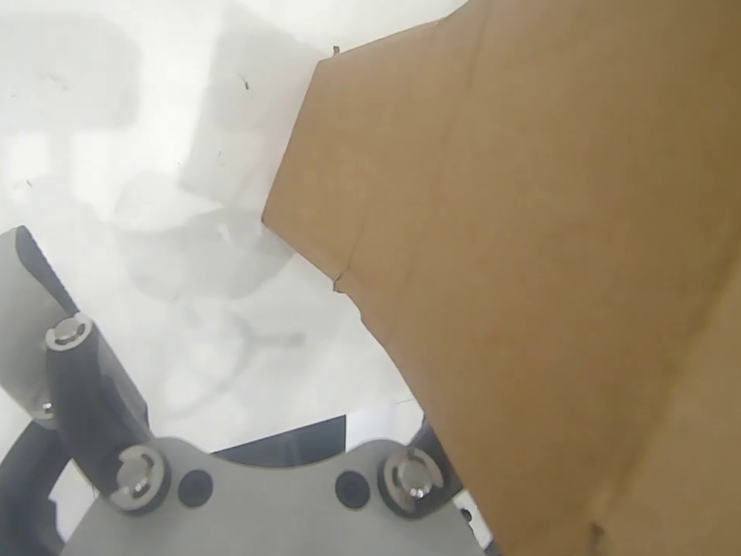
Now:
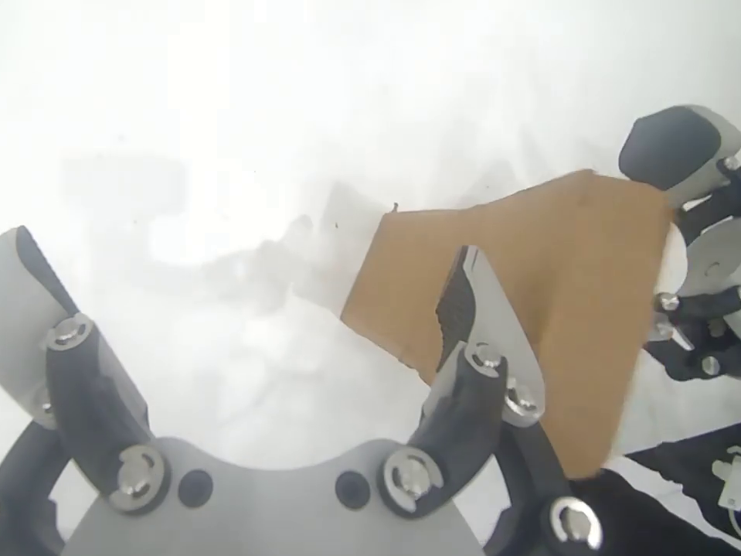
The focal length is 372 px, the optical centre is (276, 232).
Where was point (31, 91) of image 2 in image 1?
out of view
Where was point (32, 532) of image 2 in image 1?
on the gripper
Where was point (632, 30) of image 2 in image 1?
out of view
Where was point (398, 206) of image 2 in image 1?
[338, 49]
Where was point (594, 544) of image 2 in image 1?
moved
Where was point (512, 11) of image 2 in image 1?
out of view
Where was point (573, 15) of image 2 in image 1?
out of view
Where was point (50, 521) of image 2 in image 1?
on the gripper
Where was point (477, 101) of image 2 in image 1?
out of view
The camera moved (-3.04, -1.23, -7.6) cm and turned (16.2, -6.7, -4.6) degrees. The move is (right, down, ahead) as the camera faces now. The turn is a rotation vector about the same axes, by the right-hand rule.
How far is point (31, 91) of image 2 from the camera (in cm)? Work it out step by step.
Match in image 1: out of view, so can't triangulate
Depth: about 21.0 cm
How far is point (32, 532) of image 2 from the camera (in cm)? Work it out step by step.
Match in image 1: it moves with the camera, so can't triangulate
Depth: about 6.5 cm
